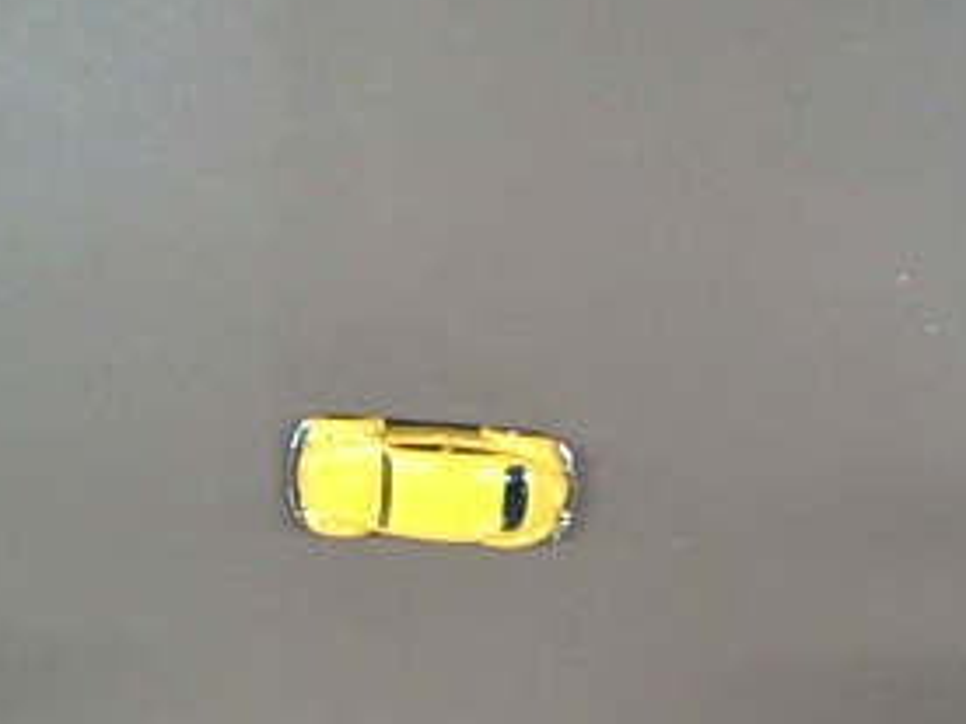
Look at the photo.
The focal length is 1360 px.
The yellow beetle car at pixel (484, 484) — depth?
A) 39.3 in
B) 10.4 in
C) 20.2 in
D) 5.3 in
C
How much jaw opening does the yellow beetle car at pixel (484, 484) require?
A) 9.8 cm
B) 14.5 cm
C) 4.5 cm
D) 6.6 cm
C
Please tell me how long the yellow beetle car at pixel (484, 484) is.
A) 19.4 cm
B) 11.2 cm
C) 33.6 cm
B
